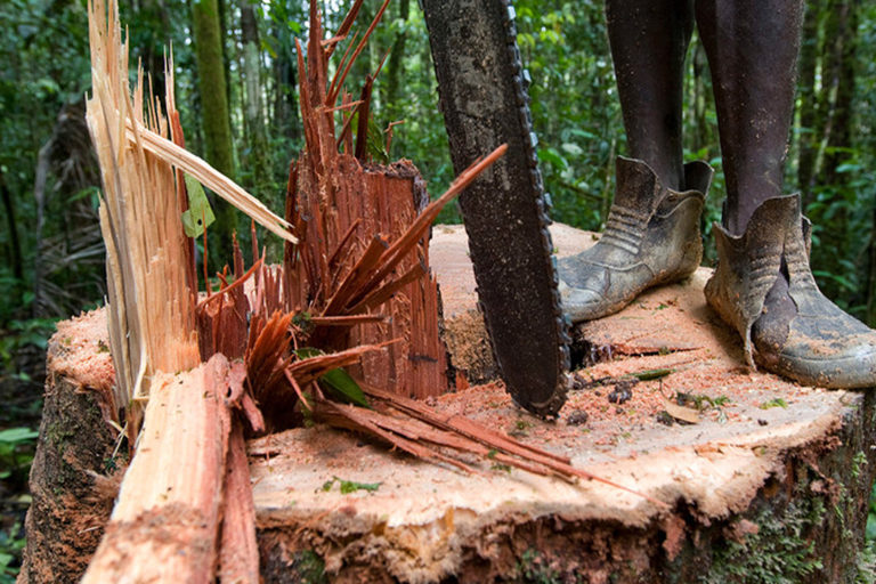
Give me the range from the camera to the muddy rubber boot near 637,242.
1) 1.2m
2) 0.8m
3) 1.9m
1) 1.2m
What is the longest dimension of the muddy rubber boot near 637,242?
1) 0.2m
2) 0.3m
2) 0.3m
